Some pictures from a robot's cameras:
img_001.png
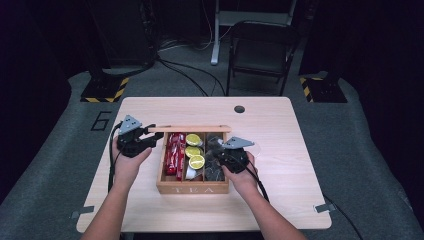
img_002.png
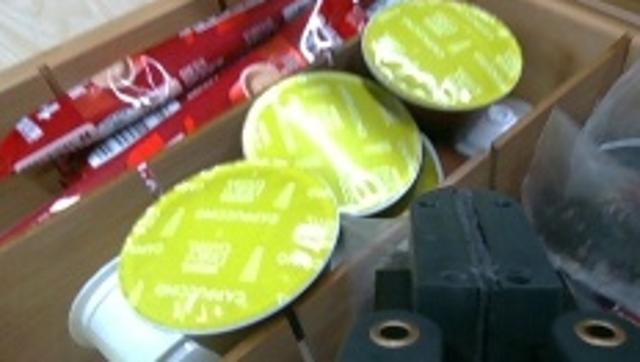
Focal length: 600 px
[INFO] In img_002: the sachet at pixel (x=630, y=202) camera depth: 6 in
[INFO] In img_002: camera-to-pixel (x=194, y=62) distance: 8 in
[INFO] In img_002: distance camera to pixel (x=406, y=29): 8 in
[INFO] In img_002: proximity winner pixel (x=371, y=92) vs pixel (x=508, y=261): Pixel (x=508, y=261)
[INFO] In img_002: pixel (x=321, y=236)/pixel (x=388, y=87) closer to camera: Pixel (x=321, y=236)
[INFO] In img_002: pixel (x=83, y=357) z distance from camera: 8 in
